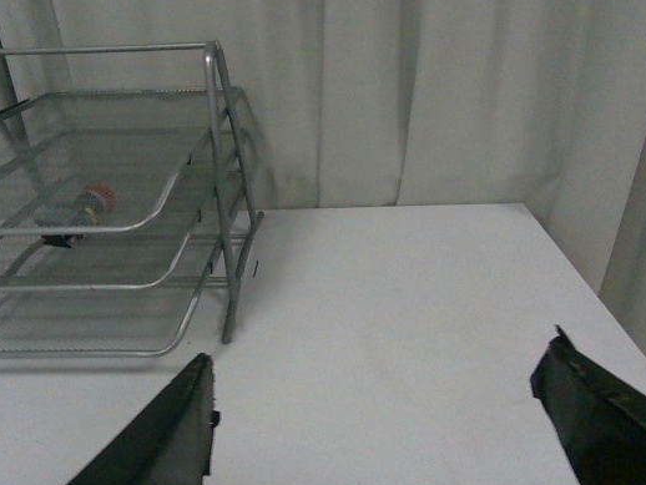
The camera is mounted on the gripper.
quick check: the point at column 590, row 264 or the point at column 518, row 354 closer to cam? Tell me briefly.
The point at column 518, row 354, I think.
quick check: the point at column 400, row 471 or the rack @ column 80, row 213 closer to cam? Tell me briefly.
The point at column 400, row 471, I think.
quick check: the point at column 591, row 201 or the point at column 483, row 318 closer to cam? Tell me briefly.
The point at column 483, row 318, I think.
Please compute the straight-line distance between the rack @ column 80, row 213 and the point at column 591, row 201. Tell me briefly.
659 millimetres or so.
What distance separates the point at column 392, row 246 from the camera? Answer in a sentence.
I'd say 667 millimetres.
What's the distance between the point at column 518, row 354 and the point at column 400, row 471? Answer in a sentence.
I get 183 millimetres.
